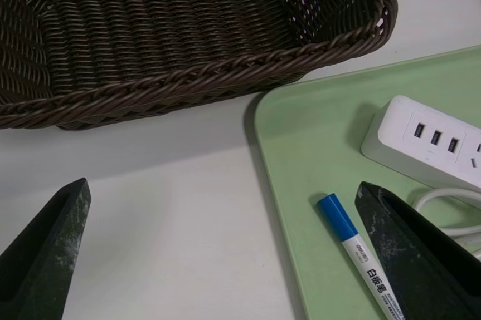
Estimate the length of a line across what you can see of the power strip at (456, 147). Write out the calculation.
Actual size ≈ 5.5 cm
Edge pixels: (439, 187), (467, 123)
Size in the image = sqrt((467 - 439)^2 + (187 - 123)^2) = 70 px
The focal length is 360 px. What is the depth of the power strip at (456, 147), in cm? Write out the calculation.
Depth = focal length * actual size / size in the image = 360 * 5.5 / 70 = 28.3 cm
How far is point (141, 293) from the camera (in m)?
0.29
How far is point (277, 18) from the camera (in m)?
0.34
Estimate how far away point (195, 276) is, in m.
0.30
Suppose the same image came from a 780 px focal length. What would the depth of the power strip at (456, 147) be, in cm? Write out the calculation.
Depth = focal length * actual size / size in the image = 780 * 5.5 / 70 = 61.3 cm
